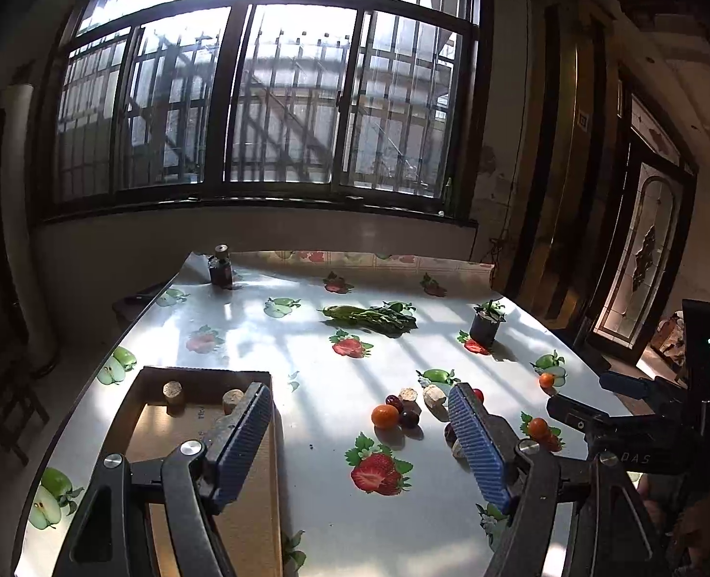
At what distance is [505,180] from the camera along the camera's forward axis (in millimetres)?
1422

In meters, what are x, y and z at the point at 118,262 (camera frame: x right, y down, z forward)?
(-1.250, -0.161, 1.202)

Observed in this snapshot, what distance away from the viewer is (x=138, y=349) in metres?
0.41

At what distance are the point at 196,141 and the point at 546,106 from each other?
6.040ft

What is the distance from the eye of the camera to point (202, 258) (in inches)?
28.52

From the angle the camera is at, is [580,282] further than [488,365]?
Yes

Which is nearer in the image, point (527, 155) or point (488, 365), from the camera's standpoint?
point (488, 365)

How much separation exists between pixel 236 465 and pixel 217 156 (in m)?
1.54

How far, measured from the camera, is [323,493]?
0.26 m

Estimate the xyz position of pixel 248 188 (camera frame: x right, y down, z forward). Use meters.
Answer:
(-0.530, -0.506, 1.359)

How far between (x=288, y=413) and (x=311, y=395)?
0.05 m

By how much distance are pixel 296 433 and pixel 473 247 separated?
1.50 meters

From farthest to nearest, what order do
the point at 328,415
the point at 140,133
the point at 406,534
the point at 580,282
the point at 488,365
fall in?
the point at 580,282, the point at 140,133, the point at 488,365, the point at 328,415, the point at 406,534

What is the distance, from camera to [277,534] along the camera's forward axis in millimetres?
186

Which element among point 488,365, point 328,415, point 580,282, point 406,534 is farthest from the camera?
point 580,282

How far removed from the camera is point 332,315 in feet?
1.94

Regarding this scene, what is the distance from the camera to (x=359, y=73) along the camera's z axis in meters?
1.20

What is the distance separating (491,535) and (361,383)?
0.29m

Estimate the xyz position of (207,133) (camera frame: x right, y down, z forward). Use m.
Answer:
(-0.734, -0.789, 1.209)

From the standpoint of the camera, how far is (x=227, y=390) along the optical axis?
36.6 centimetres

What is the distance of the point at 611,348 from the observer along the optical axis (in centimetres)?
195.1

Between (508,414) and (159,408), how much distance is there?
51.7 cm

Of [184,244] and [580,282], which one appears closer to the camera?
[184,244]
